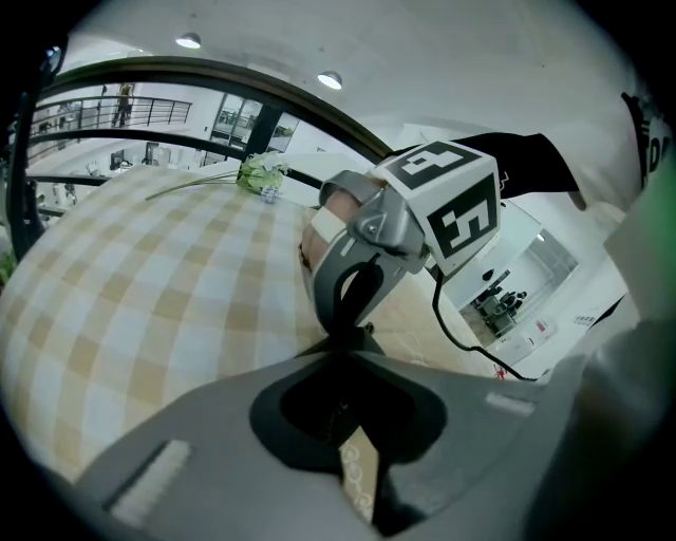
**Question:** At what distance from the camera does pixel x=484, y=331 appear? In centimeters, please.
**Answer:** 306.0 cm.

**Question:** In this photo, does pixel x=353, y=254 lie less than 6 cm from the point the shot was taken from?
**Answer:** Nope.

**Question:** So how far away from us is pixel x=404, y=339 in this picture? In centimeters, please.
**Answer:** 24.5 cm.

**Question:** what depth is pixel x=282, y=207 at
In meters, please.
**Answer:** 0.350 m.

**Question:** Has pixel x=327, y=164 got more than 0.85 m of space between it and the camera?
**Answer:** Yep.

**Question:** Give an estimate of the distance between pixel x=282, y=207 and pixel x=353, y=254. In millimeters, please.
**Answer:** 306 mm.

